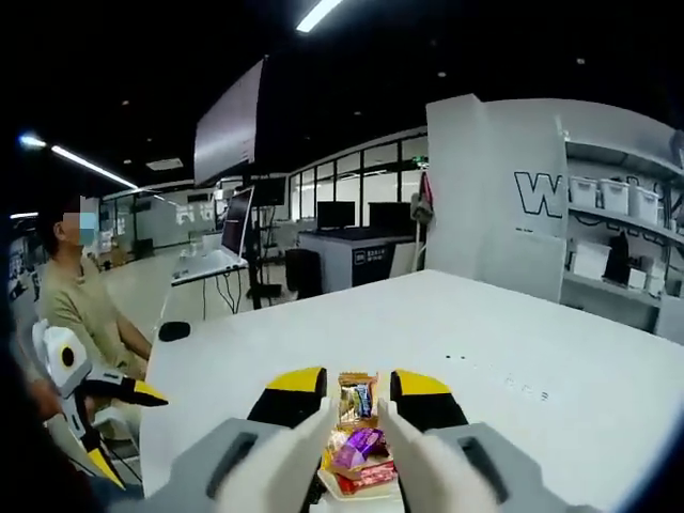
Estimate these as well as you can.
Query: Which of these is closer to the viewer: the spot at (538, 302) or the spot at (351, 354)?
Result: the spot at (351, 354)
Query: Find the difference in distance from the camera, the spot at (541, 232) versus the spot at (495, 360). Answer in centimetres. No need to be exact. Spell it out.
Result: one hundred thirty-six centimetres
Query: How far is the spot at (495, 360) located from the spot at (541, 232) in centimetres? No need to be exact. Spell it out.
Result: two hundred twenty-two centimetres
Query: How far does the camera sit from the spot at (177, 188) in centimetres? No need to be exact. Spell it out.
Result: four hundred twenty-one centimetres
